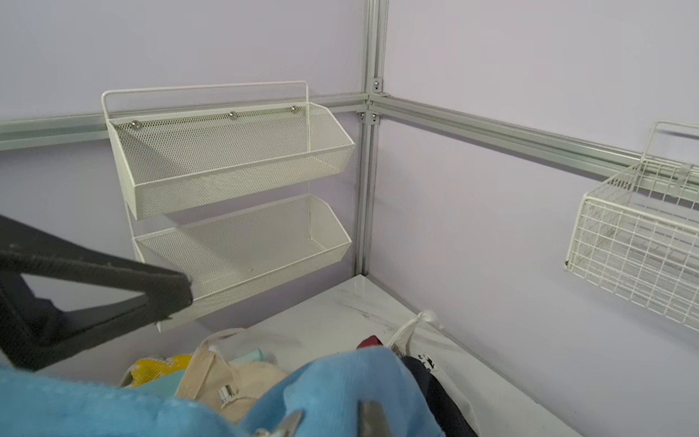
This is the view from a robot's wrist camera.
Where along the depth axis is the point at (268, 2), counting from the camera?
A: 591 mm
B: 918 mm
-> A
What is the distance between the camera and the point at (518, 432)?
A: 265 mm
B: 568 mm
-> B
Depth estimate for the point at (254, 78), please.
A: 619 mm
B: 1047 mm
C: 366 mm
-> A
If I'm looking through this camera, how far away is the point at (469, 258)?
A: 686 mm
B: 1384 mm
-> A
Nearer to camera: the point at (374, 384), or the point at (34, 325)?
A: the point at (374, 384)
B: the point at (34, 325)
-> A
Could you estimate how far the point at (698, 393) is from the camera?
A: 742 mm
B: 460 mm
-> B
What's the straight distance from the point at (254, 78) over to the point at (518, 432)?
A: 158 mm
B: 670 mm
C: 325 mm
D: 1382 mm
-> B
